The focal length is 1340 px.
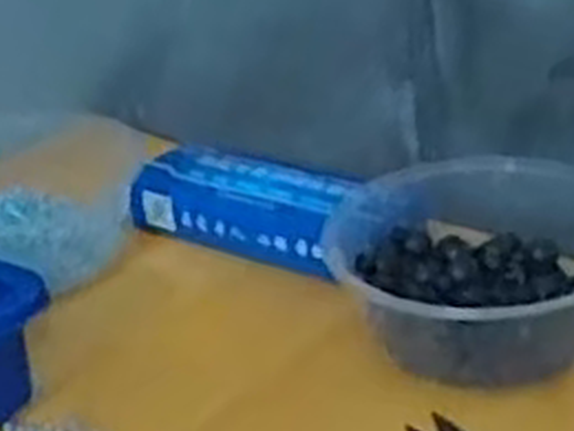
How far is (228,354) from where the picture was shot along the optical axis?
612 mm

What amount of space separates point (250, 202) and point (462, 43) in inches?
19.14

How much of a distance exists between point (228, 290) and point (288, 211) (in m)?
0.051

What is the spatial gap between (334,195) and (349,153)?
0.410 metres

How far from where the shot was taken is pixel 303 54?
102.0 cm

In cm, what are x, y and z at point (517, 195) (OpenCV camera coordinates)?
(11.5, -1.0, 66.1)

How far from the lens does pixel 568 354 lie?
58.4 cm

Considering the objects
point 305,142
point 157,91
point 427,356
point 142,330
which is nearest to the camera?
point 427,356

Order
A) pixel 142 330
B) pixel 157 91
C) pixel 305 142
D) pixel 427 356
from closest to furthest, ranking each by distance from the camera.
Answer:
pixel 427 356 → pixel 142 330 → pixel 157 91 → pixel 305 142

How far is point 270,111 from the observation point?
1.033 meters

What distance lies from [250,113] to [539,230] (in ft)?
1.264

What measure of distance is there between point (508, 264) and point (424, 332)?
0.076 metres

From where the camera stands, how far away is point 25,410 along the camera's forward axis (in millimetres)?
597

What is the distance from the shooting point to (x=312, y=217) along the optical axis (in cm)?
68.2

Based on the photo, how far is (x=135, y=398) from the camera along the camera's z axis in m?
0.594

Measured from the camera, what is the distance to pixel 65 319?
661 millimetres

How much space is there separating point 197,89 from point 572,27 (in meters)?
0.339

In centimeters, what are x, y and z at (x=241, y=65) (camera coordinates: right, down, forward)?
(-3.3, -11.1, 99.9)

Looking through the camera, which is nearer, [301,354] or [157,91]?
[301,354]

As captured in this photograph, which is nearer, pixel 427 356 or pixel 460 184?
pixel 427 356

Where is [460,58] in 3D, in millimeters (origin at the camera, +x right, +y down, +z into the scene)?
(150, -136, 1148)

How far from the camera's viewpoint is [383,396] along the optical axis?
1.907 feet
